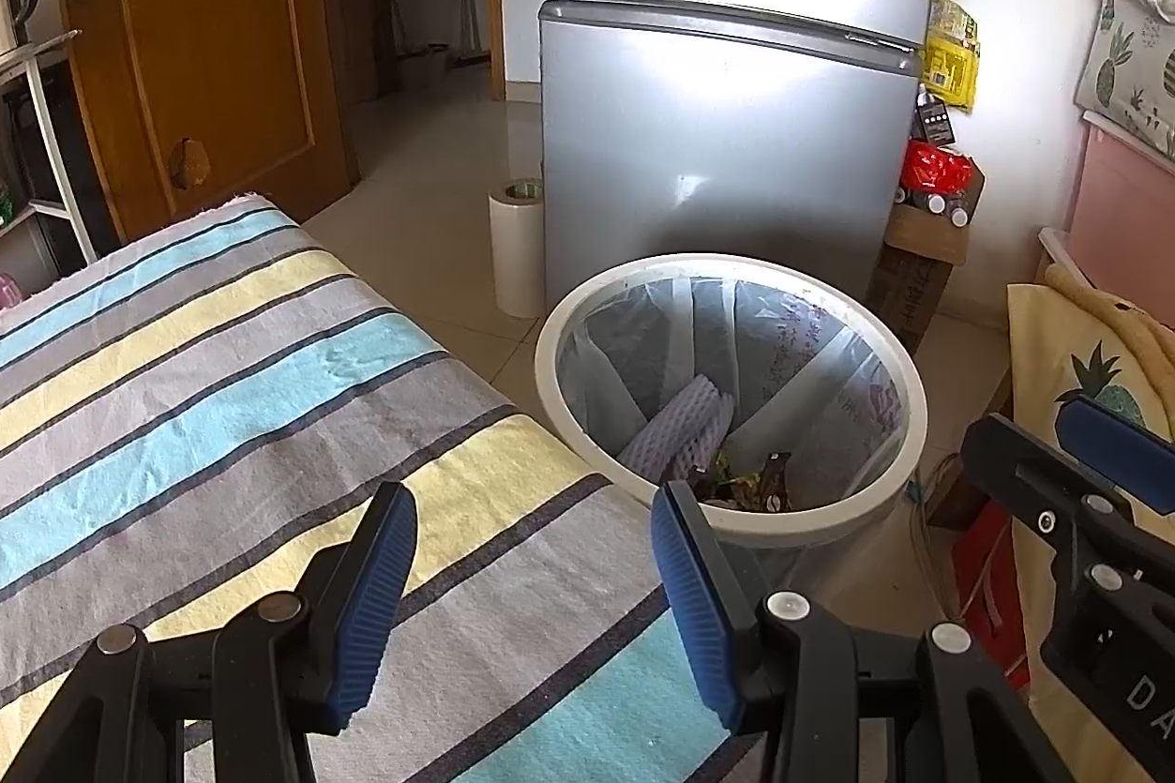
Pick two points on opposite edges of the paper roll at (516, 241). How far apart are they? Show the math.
Real span ≈ 27.4 cm
Edges: (515, 180), (518, 318)
Apparent span = √((518 - 515)² + (318 - 180)²) = 138 px
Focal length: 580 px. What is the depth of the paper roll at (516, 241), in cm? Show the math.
Depth = focal length · real span / apparent span = 580 · 27.4 / 138 = 115.2 cm
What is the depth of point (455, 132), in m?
2.176
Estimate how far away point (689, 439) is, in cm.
45.2
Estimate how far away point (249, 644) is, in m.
0.064
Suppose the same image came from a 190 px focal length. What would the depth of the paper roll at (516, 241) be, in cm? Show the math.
Depth = focal length · real span / apparent span = 190 · 27.4 / 138 = 37.7 cm
